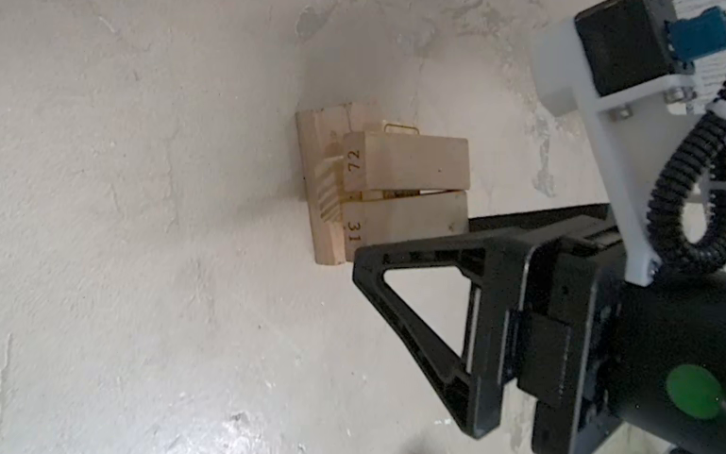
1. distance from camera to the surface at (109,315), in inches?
Maybe 10.1 in.
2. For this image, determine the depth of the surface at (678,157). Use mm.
The camera is 199 mm from the surface at (678,157).
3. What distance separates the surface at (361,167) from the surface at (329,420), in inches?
It comes to 5.2 in.
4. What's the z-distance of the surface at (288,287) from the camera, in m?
Estimated at 0.324 m.
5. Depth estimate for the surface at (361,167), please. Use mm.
Close to 282 mm.
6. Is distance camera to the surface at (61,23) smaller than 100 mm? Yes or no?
no
